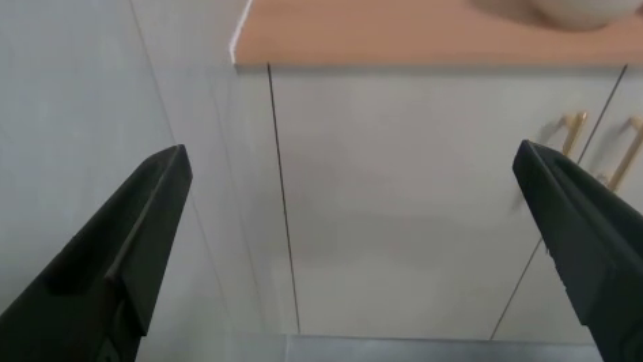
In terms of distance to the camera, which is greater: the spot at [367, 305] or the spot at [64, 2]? the spot at [367, 305]
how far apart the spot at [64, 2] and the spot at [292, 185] 45.5 cm
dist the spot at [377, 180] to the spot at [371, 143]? 6.9 cm
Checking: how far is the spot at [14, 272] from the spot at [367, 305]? 75.4 cm
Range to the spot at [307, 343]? 103.9 cm
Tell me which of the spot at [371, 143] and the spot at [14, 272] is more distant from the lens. the spot at [371, 143]
